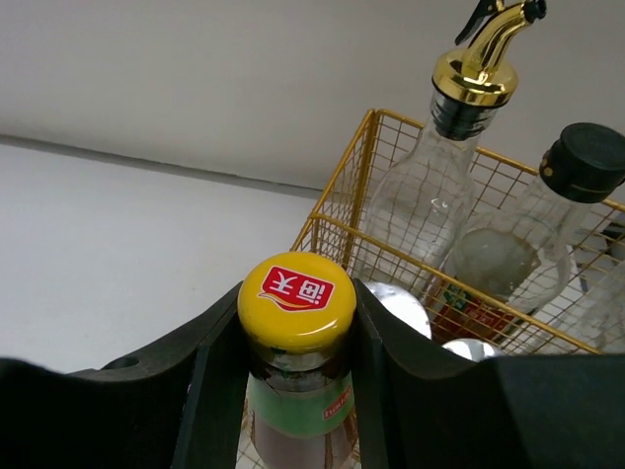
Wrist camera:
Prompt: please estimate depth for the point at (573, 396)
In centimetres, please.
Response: About 3.1 centimetres.

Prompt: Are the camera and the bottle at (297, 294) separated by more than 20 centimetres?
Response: no

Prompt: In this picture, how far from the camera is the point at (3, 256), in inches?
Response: Estimated at 17.7 inches.

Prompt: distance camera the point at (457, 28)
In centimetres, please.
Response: 35.9 centimetres or so.

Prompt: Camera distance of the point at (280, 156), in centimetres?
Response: The camera is 52.0 centimetres from the point at (280, 156).

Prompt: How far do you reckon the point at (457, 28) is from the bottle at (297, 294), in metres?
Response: Somewhere around 0.353 metres.

